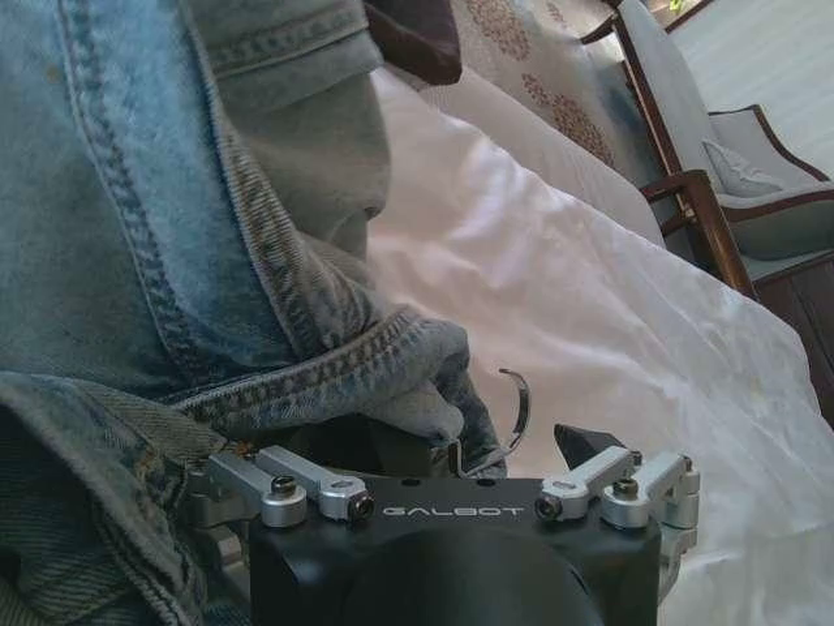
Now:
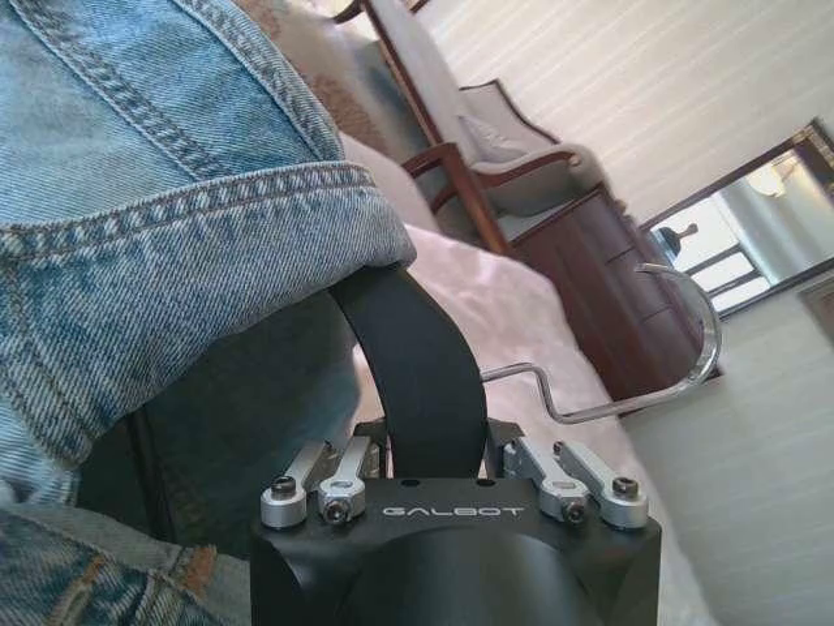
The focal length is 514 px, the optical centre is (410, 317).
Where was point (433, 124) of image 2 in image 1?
[673, 149]
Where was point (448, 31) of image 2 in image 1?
[705, 52]
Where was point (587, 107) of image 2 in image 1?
out of view
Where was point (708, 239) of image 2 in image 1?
out of view
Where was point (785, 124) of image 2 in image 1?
out of view
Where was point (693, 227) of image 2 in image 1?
out of view
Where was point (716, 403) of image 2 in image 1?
out of view
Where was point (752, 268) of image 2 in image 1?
out of view
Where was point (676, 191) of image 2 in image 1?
out of view
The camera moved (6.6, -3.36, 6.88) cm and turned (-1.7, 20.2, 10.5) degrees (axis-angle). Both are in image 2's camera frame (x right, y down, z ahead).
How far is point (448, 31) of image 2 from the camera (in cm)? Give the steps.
Same point in image 1: (705, 52)
Lens distortion: small
Without the rotation = (705, 52) rotated by (1.7, -20.2, -10.5) degrees = (454, 33)
Shift in x = 454 − 448 = 6 px, too small to triangulate
Depth by eye ≈ 382.8 cm
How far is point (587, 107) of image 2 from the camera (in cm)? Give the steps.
Same point in image 1: out of view, so can't triangulate
Depth by eye ≈ 330.7 cm
